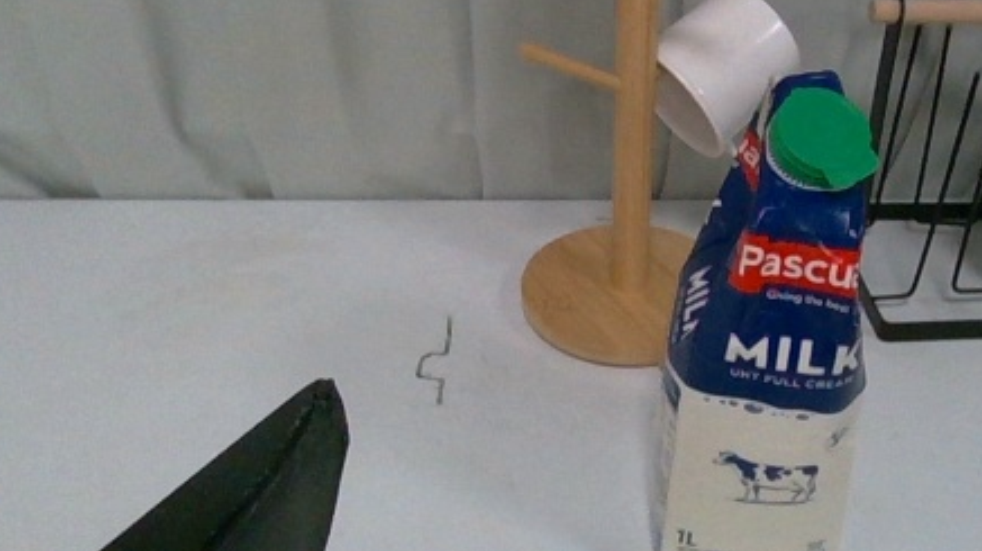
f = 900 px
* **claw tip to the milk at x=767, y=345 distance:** 0.19 m
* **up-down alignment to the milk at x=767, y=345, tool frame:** down by 0.11 m
